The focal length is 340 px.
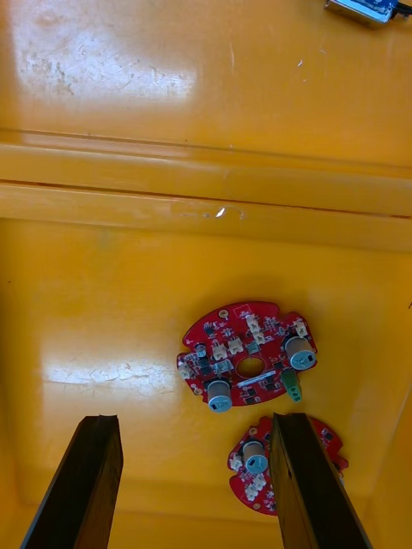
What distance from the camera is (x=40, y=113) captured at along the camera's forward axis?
19.1 centimetres

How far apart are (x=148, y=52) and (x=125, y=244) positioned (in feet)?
0.354

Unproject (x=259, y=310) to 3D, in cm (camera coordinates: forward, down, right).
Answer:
(21.0, 2.7, 3.8)

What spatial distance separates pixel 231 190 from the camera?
13.9 cm

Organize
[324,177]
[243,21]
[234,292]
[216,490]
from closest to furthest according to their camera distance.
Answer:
[324,177] < [243,21] < [234,292] < [216,490]

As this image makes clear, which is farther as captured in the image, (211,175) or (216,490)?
(216,490)

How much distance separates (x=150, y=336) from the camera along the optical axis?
0.234 metres

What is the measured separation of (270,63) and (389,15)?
5.7cm

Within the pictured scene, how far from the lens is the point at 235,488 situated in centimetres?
25.9

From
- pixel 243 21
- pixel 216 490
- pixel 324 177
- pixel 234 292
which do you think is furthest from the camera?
pixel 216 490

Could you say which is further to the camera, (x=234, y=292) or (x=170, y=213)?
(x=234, y=292)

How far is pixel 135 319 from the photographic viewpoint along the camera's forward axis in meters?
0.231

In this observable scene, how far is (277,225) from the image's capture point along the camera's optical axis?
0.468ft

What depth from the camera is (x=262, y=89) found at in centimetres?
18.3

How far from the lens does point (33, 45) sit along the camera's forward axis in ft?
0.589

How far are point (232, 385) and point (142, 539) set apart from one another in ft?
0.564

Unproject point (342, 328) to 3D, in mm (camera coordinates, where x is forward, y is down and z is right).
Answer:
(228, 42, 98)

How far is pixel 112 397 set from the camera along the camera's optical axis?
0.831 feet

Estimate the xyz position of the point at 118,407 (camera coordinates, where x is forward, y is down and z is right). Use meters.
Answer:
(0.256, 0.107, -0.060)

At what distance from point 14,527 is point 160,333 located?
8.76 inches

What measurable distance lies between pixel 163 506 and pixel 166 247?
0.768 feet

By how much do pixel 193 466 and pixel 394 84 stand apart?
0.981ft
